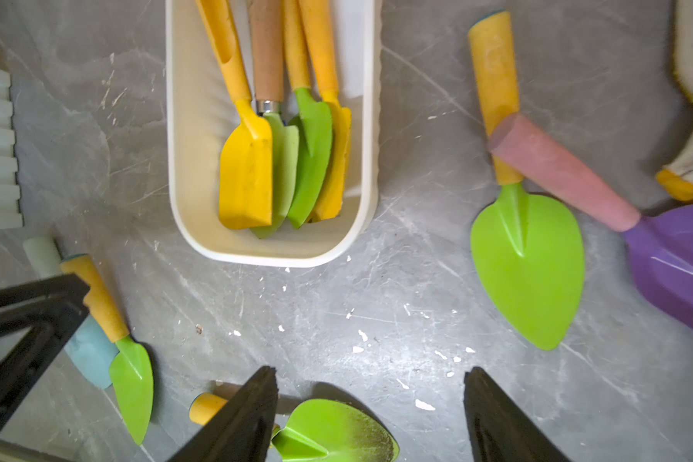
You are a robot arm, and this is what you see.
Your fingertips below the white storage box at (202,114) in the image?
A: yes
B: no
A
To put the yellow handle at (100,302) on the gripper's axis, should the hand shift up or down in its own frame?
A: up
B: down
B
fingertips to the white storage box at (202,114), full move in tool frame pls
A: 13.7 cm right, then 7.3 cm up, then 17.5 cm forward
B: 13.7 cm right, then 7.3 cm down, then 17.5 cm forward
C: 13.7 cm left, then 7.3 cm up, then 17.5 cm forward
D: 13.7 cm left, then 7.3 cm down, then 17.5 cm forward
C
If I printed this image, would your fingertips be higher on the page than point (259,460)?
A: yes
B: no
A
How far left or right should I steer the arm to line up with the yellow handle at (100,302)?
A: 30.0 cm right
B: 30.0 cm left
B
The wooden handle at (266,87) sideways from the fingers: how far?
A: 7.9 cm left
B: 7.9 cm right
A
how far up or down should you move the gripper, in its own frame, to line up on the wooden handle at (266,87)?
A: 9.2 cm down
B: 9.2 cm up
B
